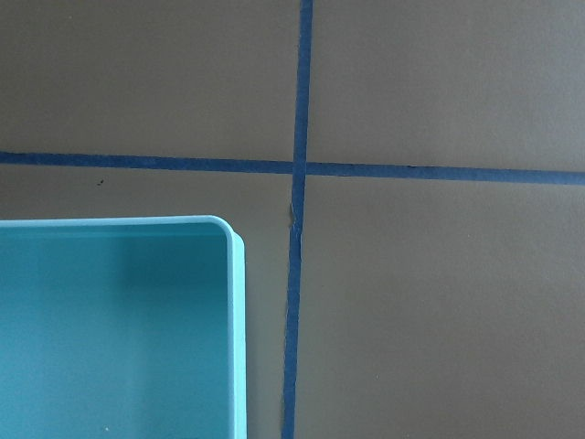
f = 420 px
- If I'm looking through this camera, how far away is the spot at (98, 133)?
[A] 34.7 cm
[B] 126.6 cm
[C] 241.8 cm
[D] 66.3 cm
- [A] 34.7 cm
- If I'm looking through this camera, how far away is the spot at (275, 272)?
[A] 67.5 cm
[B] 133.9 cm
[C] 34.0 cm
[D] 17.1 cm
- [C] 34.0 cm
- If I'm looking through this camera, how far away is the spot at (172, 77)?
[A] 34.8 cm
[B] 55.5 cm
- [A] 34.8 cm
